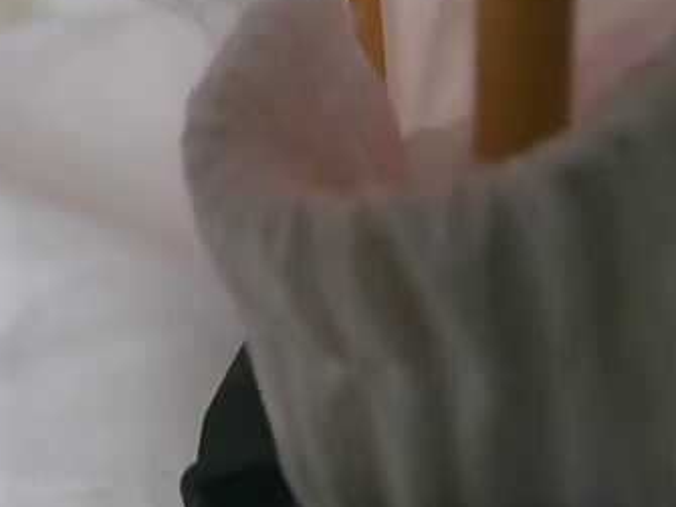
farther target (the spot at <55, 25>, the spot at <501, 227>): the spot at <55, 25>
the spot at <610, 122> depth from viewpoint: 81 mm
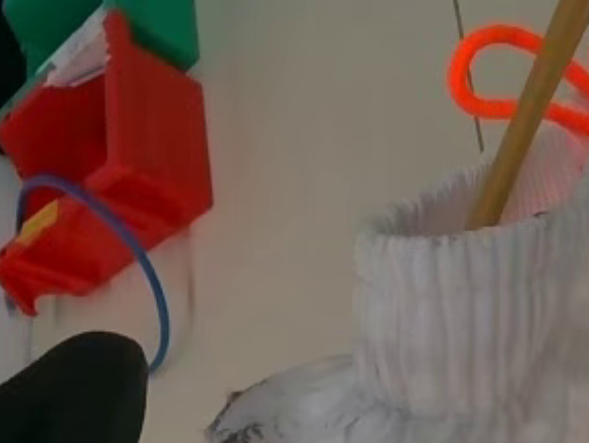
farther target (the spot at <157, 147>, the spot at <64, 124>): the spot at <64, 124>
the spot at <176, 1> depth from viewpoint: 595 mm
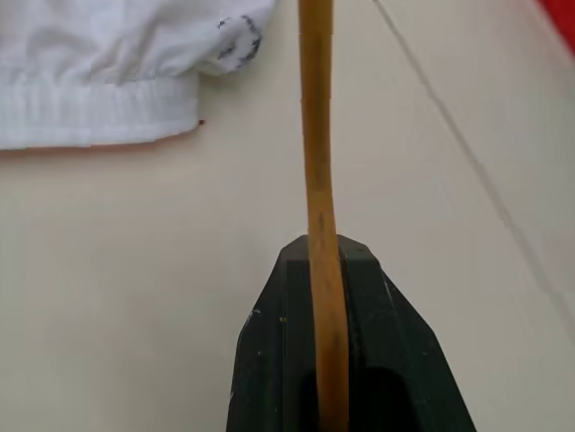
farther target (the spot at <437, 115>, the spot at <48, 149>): the spot at <437, 115>
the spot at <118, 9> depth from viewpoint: 165 mm
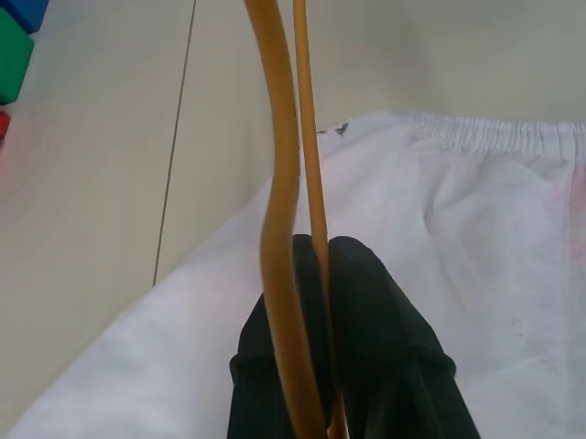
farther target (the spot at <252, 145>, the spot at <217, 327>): the spot at <252, 145>
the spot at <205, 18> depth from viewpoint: 378 mm
